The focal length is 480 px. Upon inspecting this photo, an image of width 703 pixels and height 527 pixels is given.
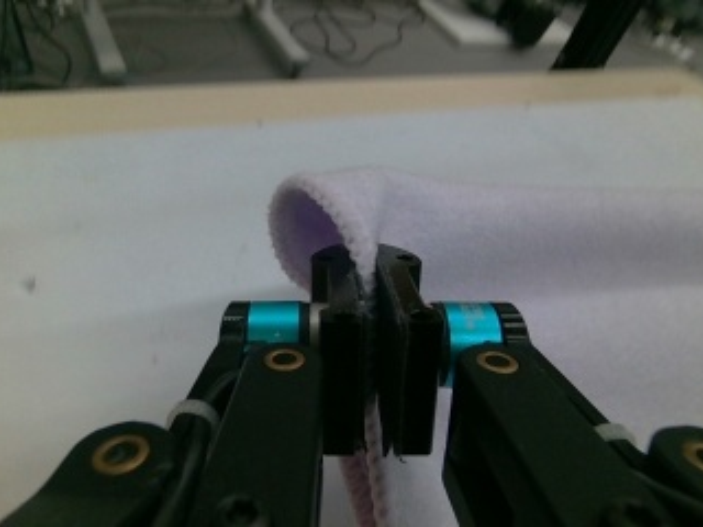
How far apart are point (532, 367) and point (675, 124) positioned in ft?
1.345

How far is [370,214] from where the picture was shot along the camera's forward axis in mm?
131

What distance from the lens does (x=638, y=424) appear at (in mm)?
194

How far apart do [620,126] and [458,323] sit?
35.3 centimetres

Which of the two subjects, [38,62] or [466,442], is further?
[38,62]

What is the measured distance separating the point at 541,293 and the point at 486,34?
220.8 centimetres

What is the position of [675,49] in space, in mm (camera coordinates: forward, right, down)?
(2545, 1643, -1092)

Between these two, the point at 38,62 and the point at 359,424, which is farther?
the point at 38,62

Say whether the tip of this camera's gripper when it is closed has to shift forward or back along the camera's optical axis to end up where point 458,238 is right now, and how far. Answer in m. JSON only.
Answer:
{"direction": "forward", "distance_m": 0.070}

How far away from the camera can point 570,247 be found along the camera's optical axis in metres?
0.205

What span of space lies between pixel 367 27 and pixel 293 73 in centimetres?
59.8

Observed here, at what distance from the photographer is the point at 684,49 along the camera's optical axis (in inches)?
101.64

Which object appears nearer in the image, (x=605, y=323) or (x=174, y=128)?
(x=605, y=323)

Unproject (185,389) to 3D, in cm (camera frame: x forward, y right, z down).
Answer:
(16.0, -5.7, 4.3)

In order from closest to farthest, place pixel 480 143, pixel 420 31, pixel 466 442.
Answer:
1. pixel 466 442
2. pixel 480 143
3. pixel 420 31

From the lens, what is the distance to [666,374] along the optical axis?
212 mm

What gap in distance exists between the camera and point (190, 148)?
0.243 m

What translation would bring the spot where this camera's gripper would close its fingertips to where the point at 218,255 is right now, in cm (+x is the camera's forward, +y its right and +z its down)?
(8.7, -5.8, -1.1)

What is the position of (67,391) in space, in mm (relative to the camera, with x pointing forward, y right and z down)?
(149, -94, 42)

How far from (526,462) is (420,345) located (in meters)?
0.026

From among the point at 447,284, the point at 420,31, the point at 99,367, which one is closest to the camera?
the point at 99,367

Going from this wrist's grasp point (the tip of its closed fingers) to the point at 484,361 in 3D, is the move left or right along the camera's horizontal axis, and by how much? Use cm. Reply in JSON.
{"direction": "right", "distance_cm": 1.9}

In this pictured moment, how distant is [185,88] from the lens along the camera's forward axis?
0.991 ft

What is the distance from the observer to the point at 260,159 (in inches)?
9.83

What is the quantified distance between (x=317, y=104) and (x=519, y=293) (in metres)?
0.184

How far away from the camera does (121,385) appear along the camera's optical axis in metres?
0.155

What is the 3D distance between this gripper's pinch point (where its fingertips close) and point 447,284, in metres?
0.080
